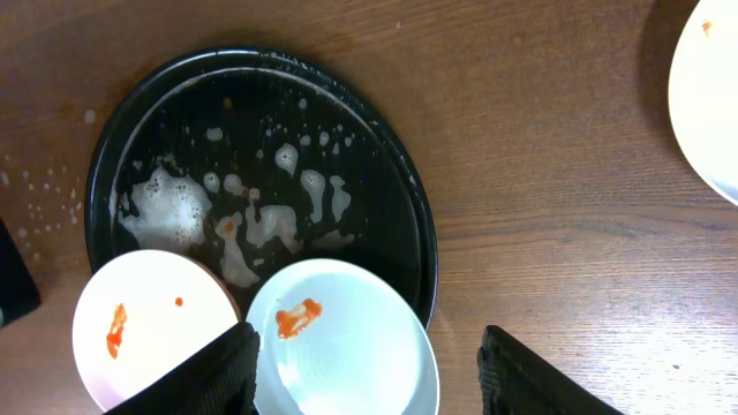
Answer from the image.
Fingertips: closer than 520 mm to the white plate at pixel (354, 367)?
A) Yes
B) No
Answer: A)
